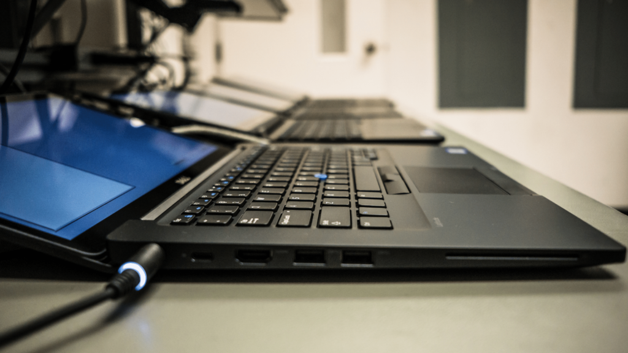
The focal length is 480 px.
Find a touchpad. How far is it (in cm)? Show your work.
Position in the image: (451, 180)
Opposite edges: (406, 171), (506, 194)
Size in the image = √((506 - 406)² + (194 - 171)²) = 103 px
True size ≈ 6.8 cm
Distance = focal length · true size / size in the image = 480 · 6.8 / 103 = 31.7 cm
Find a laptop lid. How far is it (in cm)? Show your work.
Position in the image: (202, 109)
Opposite edges: (113, 94), (278, 119)
Size in the image = √((278 - 113)² + (119 - 94)²) = 167 px
True size ≈ 18.0 cm
Distance = focal length · true size / size in the image = 480 · 18.0 / 167 = 51.7 cm
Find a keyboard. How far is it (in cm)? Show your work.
Position in the image: (294, 192)
Opposite edges: (170, 222), (377, 184)
Size in the image = √((377 - 170)² + (222 - 184)²) = 210 px
True size ≈ 12.4 cm
Distance = focal length · true size / size in the image = 480 · 12.4 / 210 = 28.3 cm
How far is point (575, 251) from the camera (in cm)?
22.2
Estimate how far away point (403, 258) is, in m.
0.223
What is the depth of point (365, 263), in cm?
22.7
